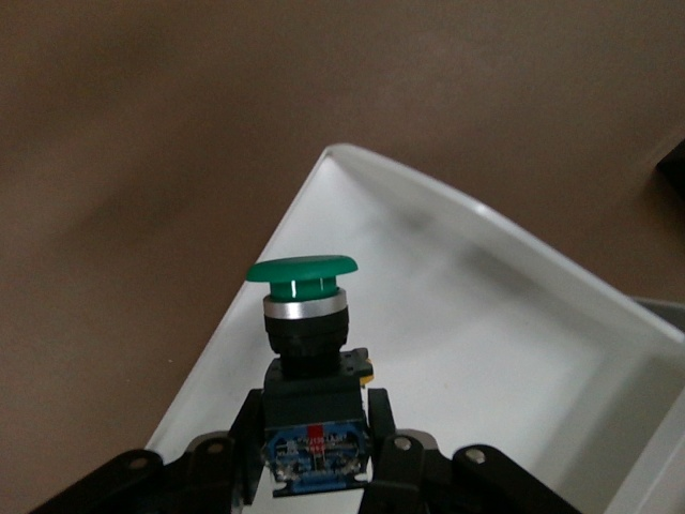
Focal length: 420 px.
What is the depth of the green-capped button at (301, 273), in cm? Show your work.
Physical size ≈ 1.4 cm
Endpoints: (300, 257), (304, 300)
Size in the image = √((304 − 300)² + (300 − 257)²) = 43 px
Depth = focal length × physical size / size in the image = 420 × 1.4 / 43 = 13.7 cm
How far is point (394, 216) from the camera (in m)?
0.237
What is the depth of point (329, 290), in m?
0.131
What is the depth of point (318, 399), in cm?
12.8
